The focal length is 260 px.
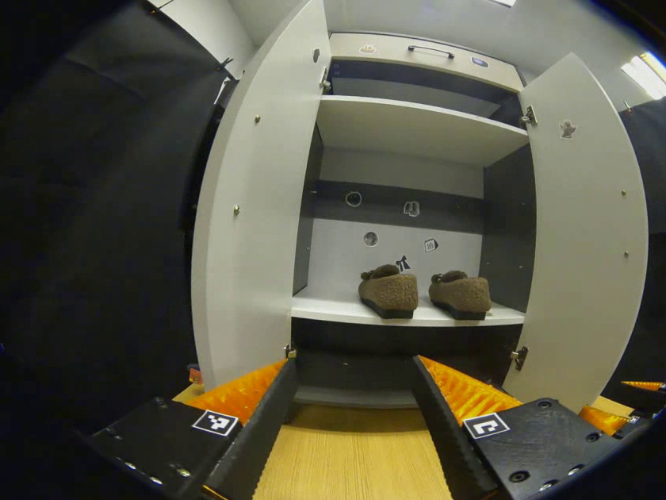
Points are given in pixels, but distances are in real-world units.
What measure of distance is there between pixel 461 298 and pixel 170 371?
0.99m

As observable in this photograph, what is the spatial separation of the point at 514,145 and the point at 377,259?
0.50 meters

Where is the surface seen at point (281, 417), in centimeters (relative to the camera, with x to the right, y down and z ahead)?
(-3.1, 9.9, 10.5)

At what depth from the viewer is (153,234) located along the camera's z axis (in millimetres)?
686

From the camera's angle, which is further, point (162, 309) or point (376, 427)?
point (162, 309)

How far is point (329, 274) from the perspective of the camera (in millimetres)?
697

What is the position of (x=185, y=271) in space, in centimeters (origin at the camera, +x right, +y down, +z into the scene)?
(-54.3, 8.4, 81.6)

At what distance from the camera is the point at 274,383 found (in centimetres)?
11.5

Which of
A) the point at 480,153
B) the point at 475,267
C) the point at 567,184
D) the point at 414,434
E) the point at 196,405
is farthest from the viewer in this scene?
the point at 475,267

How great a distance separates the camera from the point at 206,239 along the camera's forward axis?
0.565 feet

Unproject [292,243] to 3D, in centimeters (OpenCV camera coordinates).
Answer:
(-6.8, -1.3, 42.4)

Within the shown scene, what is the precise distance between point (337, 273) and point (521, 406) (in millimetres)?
638

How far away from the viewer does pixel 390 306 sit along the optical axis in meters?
0.38

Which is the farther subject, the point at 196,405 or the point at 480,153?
the point at 480,153

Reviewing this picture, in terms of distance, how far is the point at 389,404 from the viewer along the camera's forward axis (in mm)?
407

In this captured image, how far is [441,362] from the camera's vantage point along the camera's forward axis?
1.871 feet

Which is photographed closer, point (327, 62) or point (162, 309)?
point (327, 62)

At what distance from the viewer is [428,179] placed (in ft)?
2.14

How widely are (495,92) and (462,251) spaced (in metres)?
0.53

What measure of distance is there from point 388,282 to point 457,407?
317 mm

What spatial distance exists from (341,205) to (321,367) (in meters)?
0.48

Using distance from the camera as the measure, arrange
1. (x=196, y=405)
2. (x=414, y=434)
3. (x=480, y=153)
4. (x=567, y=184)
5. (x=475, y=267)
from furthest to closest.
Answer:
1. (x=475, y=267)
2. (x=480, y=153)
3. (x=414, y=434)
4. (x=567, y=184)
5. (x=196, y=405)

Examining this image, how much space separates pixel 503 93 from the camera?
411mm
